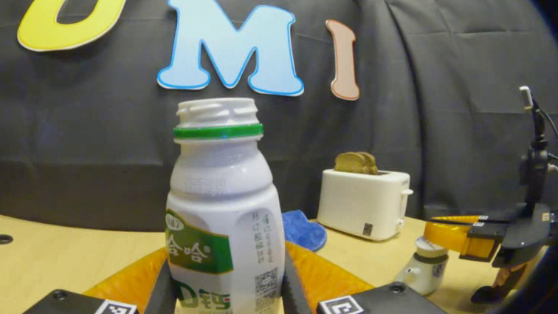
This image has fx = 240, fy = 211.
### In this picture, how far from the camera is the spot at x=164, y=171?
46 cm.

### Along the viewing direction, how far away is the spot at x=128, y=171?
42 cm.

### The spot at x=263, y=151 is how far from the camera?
58 cm.

